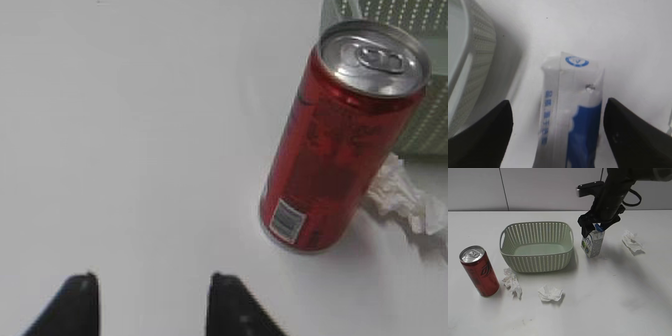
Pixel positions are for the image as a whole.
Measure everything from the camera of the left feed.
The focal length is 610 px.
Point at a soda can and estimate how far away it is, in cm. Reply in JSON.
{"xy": [340, 152], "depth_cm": 30.1}
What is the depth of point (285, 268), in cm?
36.4
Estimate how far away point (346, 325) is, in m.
0.342
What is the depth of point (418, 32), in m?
0.495
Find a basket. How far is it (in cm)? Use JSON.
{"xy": [438, 39], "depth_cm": 49.2}
